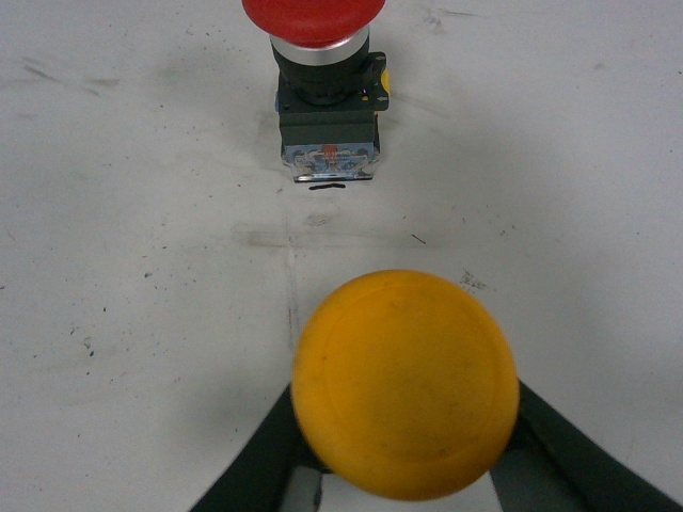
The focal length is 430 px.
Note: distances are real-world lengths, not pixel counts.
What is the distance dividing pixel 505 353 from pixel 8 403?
0.165 m

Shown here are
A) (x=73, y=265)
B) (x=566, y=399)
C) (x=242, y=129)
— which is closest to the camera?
(x=566, y=399)

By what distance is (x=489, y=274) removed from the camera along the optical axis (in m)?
0.155

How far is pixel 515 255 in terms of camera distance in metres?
0.157

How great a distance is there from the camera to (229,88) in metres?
0.194

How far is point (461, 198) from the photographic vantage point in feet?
0.549

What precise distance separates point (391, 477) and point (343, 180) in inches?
5.01

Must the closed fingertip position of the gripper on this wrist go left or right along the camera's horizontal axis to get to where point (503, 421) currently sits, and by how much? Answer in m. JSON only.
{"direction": "right", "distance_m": 0.018}

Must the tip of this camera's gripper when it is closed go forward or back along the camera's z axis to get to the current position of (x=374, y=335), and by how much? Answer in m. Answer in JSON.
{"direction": "back", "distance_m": 0.031}

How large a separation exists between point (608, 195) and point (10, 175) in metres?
0.248

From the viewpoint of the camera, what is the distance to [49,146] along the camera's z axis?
0.609 ft

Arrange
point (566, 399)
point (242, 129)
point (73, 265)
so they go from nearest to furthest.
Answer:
point (566, 399), point (73, 265), point (242, 129)

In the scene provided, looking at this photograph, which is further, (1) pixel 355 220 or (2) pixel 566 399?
(1) pixel 355 220

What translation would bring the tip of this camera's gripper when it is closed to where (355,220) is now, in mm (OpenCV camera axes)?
(-3, -38, 65)

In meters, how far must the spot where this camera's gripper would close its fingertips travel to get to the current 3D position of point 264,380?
0.059

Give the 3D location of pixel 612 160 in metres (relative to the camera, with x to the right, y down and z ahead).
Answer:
(0.110, -0.041, 0.171)

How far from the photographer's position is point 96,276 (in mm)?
161

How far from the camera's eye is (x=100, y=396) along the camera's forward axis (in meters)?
0.145

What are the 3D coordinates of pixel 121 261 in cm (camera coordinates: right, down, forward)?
(-8.6, 0.0, 16.3)

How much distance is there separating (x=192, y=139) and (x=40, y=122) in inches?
2.90

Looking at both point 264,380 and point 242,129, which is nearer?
point 264,380

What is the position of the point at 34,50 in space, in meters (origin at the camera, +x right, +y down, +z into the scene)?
(-0.152, -0.104, 0.208)

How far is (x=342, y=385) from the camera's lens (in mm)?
67

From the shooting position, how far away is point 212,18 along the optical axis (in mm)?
211

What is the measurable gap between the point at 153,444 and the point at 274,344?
5.1 centimetres

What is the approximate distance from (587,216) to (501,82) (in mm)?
72
